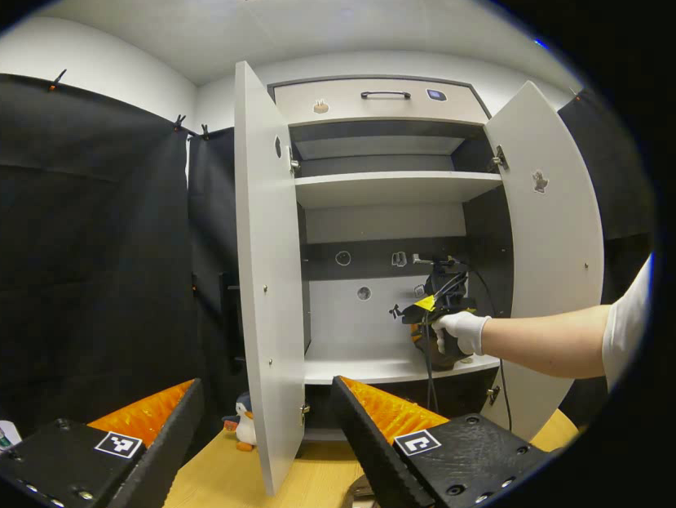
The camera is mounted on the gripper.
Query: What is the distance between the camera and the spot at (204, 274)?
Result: 44.1 inches
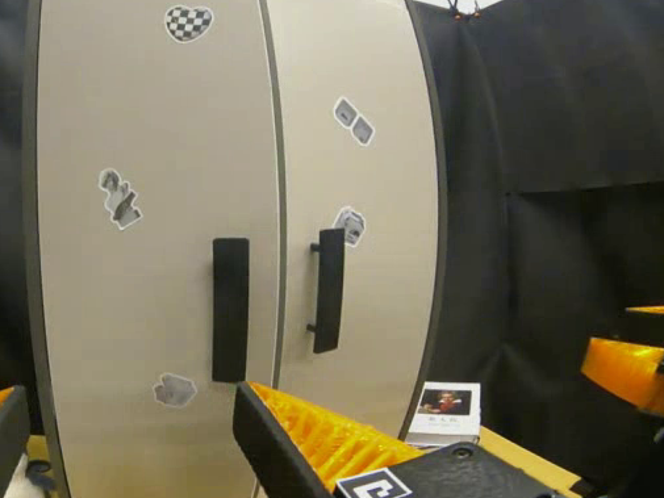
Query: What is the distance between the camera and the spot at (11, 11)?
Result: 28.4 inches
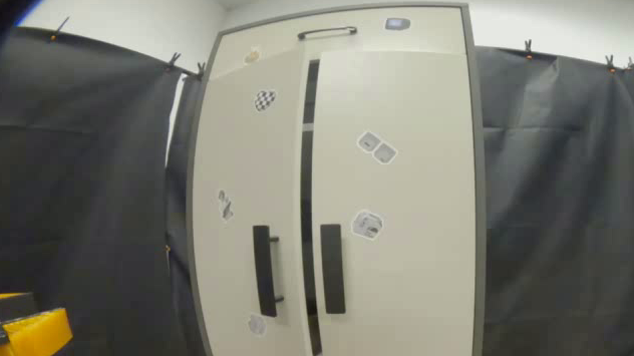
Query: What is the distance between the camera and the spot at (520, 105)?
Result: 38.7 inches
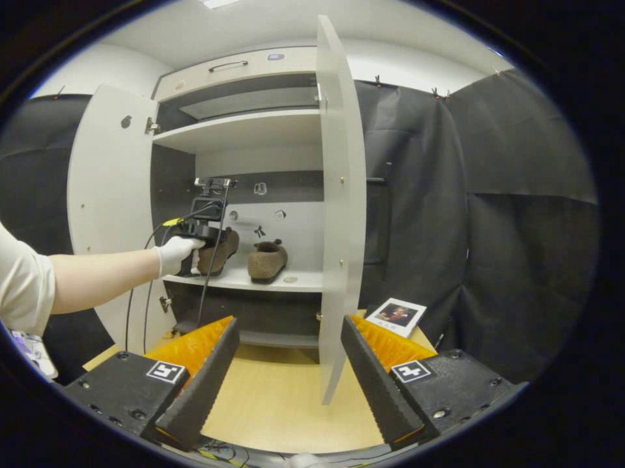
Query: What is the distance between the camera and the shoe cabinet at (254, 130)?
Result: 19.0 inches
